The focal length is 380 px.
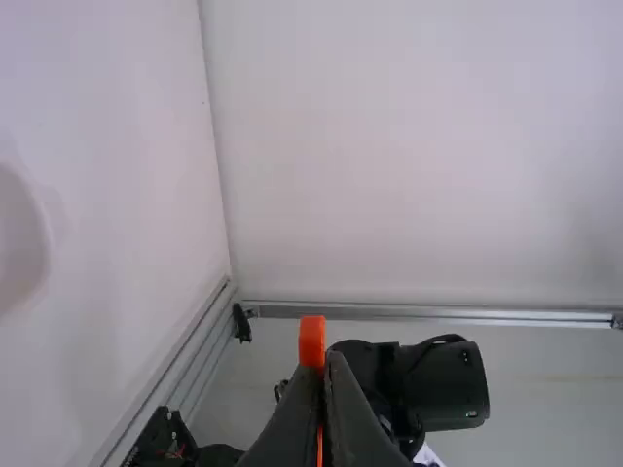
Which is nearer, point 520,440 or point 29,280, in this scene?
point 29,280

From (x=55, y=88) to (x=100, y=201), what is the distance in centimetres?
14.1

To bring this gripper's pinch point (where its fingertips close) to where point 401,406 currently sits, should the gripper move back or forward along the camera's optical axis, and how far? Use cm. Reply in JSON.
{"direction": "forward", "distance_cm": 18.6}

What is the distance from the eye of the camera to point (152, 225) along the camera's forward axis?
2.032 feet

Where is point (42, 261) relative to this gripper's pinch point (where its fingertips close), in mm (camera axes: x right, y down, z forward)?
(-267, -11, 266)

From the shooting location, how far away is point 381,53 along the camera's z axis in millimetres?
781

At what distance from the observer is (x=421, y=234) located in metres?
0.92

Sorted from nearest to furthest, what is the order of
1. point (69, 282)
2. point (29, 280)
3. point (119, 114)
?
point (29, 280)
point (69, 282)
point (119, 114)

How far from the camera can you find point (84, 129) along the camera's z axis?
1.519 feet

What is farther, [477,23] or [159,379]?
[477,23]

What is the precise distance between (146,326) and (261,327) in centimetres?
42.5

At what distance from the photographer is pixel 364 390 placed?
11.45 inches

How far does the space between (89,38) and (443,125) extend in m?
0.66

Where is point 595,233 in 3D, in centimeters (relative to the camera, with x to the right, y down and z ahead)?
(63.6, -1.0, 87.0)

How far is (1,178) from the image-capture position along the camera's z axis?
32.6 centimetres

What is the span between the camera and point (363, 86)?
0.81 meters

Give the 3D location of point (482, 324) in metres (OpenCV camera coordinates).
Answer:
(0.402, 0.216, 0.937)

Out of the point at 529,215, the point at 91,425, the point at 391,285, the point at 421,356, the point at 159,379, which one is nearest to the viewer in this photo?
the point at 421,356

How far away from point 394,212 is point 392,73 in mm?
306

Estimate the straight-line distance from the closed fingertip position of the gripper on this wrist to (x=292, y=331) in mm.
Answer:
924

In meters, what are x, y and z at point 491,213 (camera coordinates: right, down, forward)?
(0.396, -0.055, 0.876)

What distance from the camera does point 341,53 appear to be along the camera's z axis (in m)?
0.79

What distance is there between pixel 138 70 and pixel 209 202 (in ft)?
1.09

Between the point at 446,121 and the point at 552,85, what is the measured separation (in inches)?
8.51

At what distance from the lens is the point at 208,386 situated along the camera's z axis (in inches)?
30.39

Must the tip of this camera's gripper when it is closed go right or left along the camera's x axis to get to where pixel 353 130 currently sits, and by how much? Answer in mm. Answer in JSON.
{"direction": "right", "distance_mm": 75}

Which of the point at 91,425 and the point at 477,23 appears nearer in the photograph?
the point at 91,425
